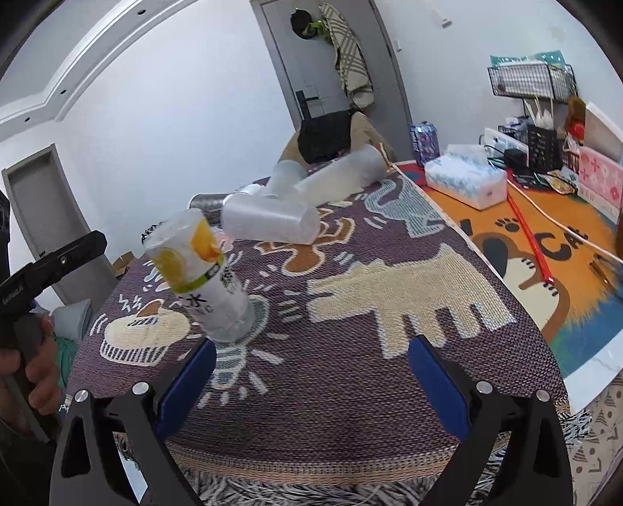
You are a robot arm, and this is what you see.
Of pixel (394,350) and pixel (397,232), the lower depth value goes to pixel (394,350).
Comparing pixel (336,263) and pixel (335,216), the more distant object is pixel (335,216).
The estimated distance from pixel (336,263) to pixel (189,133) is one hundred ninety-six centimetres.
Depth-wise, of pixel (213,284) and pixel (189,133), the nearer is pixel (213,284).
As far as I can tell, pixel (269,316) is twenty-five centimetres from the camera.
